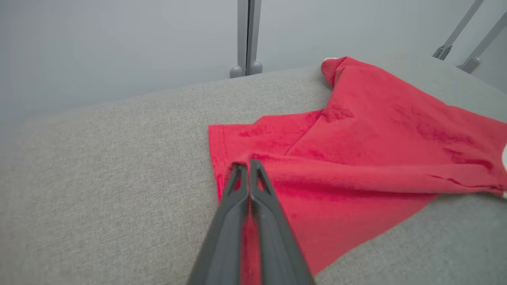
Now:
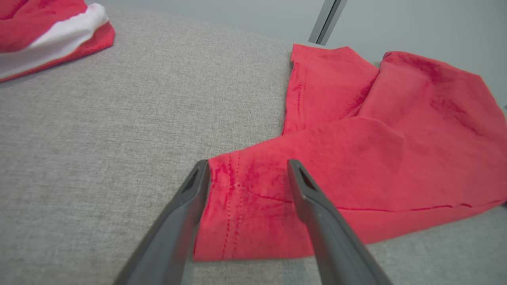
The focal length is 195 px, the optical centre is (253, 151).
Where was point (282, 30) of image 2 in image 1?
[203, 56]
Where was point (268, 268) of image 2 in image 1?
out of view
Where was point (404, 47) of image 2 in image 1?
[332, 28]
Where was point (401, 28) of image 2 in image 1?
[322, 11]
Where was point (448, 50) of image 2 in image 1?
[375, 15]
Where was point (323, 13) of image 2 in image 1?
[239, 24]
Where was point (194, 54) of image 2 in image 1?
[86, 219]
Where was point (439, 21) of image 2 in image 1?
out of view
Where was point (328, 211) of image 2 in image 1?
on the gripper
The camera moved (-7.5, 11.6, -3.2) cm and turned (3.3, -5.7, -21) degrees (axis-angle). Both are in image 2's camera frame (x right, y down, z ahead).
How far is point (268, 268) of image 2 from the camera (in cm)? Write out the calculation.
In image 1: out of view, so can't triangulate
Estimated depth: about 9.9 cm
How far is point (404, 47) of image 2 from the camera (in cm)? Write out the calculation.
In image 1: (332, 28)
Lens distortion: too large to triangulate
Estimated depth: about 63.9 cm
